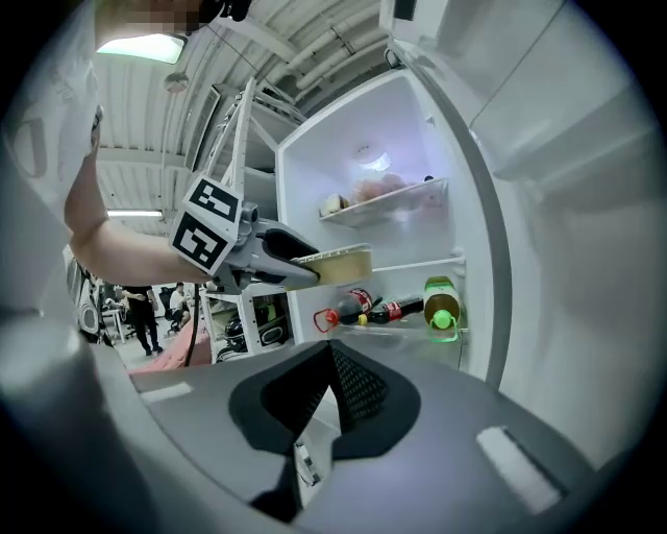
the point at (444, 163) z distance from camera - 28 centimetres
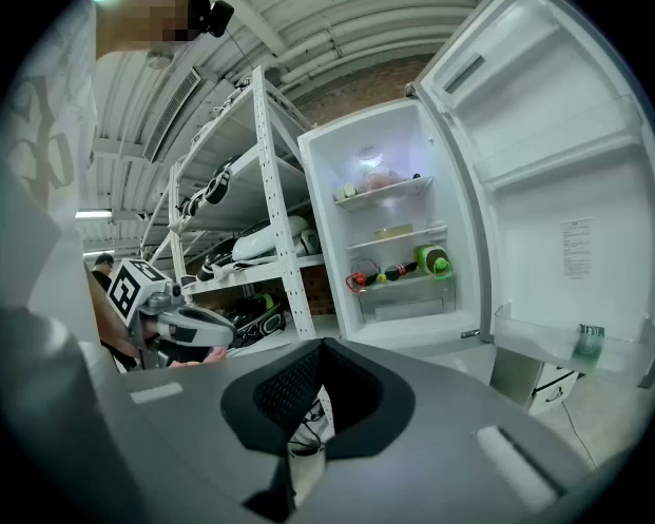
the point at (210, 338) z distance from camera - 16 centimetres
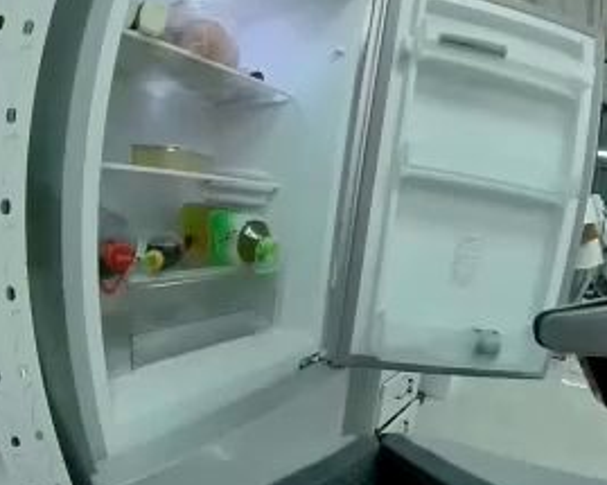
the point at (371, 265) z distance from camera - 63 centimetres
